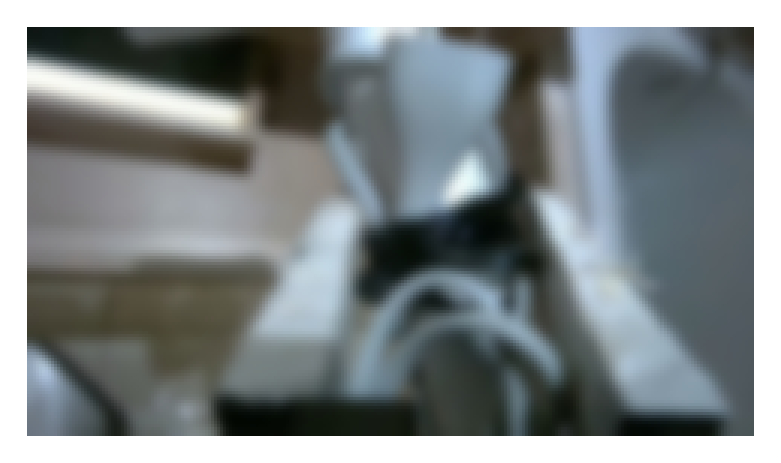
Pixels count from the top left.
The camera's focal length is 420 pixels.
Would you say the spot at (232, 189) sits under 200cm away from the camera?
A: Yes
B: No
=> A
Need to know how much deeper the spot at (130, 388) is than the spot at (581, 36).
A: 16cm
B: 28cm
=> A
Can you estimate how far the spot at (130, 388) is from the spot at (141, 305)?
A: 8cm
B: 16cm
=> B
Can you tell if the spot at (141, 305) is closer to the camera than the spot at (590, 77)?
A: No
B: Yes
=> A
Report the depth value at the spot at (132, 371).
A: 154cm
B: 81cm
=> B
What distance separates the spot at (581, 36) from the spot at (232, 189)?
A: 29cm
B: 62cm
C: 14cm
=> B
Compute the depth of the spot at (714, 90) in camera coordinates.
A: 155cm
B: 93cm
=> B
